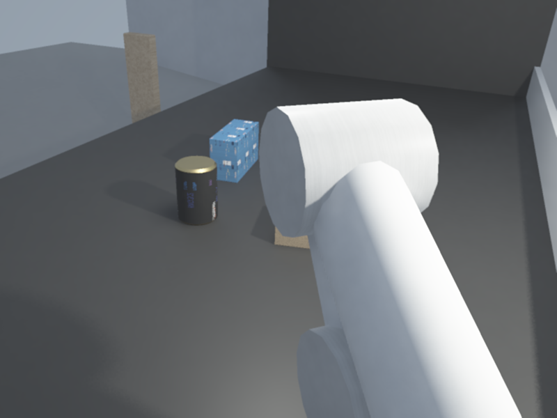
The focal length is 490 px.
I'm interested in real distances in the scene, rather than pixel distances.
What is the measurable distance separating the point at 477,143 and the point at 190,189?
2.921 ft

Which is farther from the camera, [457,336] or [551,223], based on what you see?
[551,223]

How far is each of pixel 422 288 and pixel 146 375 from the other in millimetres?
391

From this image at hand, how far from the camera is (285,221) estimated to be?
0.401 m

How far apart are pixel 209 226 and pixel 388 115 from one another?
0.555 metres

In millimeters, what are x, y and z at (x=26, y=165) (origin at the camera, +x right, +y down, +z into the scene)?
(-1368, -236, 2652)

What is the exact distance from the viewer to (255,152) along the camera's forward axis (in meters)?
1.162

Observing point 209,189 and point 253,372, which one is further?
point 209,189

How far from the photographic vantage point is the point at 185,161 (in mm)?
869

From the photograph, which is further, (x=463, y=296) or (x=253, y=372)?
(x=463, y=296)

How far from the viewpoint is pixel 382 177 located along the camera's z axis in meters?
0.358

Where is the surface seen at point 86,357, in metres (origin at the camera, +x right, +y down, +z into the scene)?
(-0.232, 0.180, 0.591)

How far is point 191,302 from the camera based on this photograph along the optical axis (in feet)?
2.275

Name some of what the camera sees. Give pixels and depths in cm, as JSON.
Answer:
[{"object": "can", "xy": [196, 190], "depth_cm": 85.3}, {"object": "box", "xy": [234, 149], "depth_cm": 102.9}]

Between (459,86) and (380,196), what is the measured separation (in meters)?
1.799

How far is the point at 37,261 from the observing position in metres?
0.768

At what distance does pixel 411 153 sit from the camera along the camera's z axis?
0.379 m

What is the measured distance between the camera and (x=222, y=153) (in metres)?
1.041
